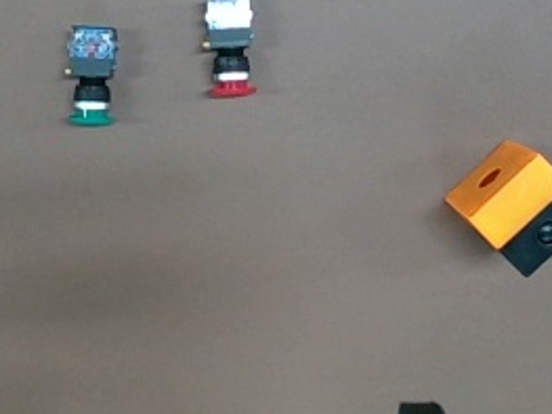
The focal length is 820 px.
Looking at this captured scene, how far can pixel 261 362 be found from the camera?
28.40 inches

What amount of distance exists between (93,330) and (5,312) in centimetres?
7.8

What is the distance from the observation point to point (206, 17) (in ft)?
2.062

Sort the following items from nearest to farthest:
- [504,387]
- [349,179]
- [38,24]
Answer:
[38,24]
[349,179]
[504,387]

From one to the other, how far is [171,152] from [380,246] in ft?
0.638

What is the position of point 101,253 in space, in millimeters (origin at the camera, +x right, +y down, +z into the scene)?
(-149, 39, 690)

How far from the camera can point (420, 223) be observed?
0.700m

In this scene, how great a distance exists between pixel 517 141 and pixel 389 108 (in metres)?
0.111

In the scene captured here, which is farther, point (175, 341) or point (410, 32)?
point (175, 341)

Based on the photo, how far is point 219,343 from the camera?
2.346ft

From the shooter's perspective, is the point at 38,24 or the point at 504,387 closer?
the point at 38,24

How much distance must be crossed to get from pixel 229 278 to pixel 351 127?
164mm

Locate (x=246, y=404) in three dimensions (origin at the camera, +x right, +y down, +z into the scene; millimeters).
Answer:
(-27, 171, 730)

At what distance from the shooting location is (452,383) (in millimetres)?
735

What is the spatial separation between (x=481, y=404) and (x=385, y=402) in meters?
0.084

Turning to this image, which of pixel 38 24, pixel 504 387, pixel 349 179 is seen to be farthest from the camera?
pixel 504 387

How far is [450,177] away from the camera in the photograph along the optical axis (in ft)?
2.271

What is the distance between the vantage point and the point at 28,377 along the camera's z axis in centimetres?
71.2

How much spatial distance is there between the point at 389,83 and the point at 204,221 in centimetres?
19.2

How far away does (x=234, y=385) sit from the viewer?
725 millimetres

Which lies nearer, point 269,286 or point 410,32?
point 410,32

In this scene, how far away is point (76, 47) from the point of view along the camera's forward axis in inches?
24.50

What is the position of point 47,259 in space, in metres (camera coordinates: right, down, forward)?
(-0.196, 0.044, 0.689)
